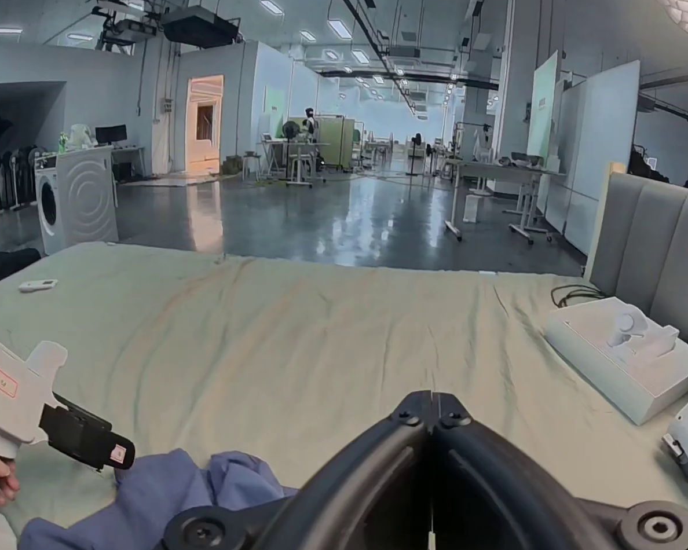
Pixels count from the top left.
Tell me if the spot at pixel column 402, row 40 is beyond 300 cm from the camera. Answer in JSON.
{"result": true}
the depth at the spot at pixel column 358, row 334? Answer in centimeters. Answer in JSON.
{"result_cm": 62.8}
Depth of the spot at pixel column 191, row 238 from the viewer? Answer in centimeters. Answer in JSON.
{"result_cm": 303.2}
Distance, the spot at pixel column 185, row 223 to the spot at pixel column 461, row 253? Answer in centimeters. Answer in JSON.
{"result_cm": 296.7}
